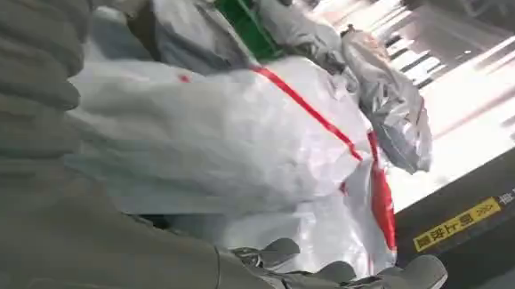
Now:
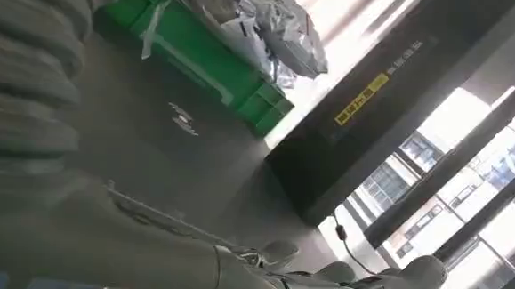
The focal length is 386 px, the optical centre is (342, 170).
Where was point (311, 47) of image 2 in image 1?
[416, 139]
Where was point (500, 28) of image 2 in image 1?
out of view
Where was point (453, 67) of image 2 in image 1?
out of view
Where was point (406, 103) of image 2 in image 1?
out of view
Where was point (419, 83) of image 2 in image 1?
out of view
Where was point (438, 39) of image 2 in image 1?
out of view
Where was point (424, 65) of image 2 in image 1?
out of view
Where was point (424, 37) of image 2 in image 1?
out of view
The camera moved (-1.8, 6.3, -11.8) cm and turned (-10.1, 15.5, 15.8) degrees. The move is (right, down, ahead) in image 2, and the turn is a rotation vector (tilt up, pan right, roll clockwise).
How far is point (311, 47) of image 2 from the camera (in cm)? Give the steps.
In image 1: (416, 139)
Lens distortion: small
Without the rotation = (416, 139) rotated by (10.1, -15.5, -15.8) degrees = (291, 65)
Disparity in x = 291 - 311 = -20 px
Pixels from centre = 291 - 342 = -51 px
Depth = (focal length × move right - pixels from centre × move ahead) / disparity = (386 × (-1.8) - (-51) × (-11.8)) / (-20) = (-694.8 - 601.8) / (-20) = -1296.6 / (-20) = 64.8 cm
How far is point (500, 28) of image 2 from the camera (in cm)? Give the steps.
In image 1: out of view, so can't triangulate
Estimated depth ≈ 45.6 cm
